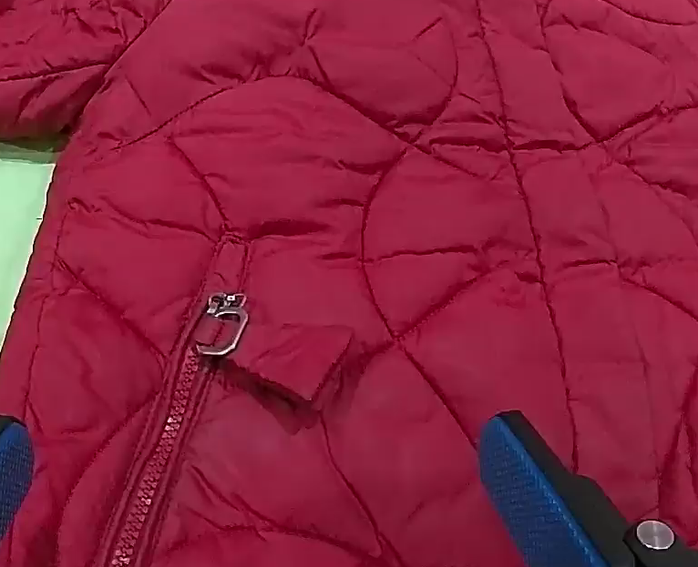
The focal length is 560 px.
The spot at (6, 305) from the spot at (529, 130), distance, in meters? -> 0.321 meters
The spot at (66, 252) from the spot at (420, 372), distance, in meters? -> 0.175 meters
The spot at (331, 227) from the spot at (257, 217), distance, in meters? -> 0.036 meters
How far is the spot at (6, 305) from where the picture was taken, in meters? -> 0.264 meters
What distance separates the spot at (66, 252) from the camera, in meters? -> 0.246 meters
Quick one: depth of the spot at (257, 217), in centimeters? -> 27.3 centimeters
